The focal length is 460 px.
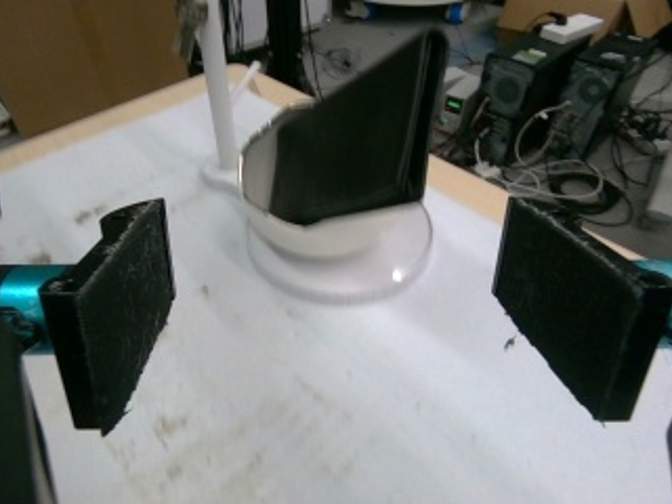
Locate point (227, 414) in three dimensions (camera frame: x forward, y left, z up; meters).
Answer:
(0.296, 0.072, -0.108)

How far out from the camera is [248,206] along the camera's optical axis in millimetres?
339

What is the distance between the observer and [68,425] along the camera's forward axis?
0.930 ft

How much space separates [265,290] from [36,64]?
5.737 feet

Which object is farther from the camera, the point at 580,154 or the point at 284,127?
the point at 580,154

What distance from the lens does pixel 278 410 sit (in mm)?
301

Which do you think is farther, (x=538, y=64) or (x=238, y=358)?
(x=538, y=64)

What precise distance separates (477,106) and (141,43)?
131.8 centimetres

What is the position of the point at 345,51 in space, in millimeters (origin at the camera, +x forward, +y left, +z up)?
(2397, -46, 1051)

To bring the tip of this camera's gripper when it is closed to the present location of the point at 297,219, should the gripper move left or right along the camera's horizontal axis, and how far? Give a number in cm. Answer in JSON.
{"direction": "left", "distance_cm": 2.7}

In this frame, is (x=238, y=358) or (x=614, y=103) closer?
(x=238, y=358)

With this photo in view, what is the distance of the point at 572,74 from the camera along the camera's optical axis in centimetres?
152.2

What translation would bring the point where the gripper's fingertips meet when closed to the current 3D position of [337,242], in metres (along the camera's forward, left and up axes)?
(0.229, -0.001, 0.015)

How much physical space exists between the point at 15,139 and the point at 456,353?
1.961 m

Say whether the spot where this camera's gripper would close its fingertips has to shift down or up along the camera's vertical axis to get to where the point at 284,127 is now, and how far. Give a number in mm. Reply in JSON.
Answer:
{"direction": "up", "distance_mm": 113}

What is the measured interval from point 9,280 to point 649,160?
2027 mm

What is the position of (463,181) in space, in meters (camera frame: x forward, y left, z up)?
(0.513, -0.138, 0.077)

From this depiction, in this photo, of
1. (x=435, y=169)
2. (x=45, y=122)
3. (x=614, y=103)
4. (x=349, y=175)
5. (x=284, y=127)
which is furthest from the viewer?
(x=45, y=122)

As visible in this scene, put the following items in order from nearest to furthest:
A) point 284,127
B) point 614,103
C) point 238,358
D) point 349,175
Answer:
1. point 349,175
2. point 238,358
3. point 284,127
4. point 614,103

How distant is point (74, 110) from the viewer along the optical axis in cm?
174.8

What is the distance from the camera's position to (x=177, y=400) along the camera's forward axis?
300 mm

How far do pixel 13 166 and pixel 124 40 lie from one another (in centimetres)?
147.8

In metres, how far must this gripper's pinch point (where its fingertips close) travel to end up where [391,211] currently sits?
0.145

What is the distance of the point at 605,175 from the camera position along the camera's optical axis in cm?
163.0

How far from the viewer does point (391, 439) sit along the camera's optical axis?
0.291 m

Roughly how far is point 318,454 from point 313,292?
120 mm

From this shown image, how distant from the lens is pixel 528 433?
0.983 ft
